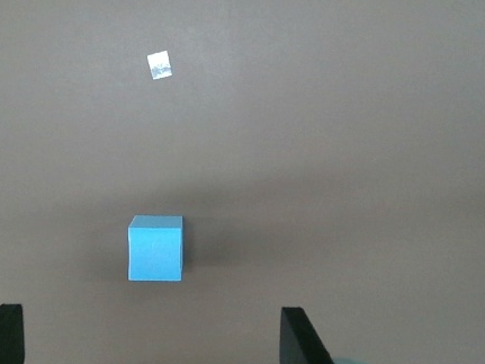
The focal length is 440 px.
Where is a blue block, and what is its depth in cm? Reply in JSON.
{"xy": [153, 236], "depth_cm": 48.6}
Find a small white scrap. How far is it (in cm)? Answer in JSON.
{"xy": [159, 61], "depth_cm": 52.6}
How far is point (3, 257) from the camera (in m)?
0.553
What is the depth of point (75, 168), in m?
0.540
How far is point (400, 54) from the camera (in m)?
0.522
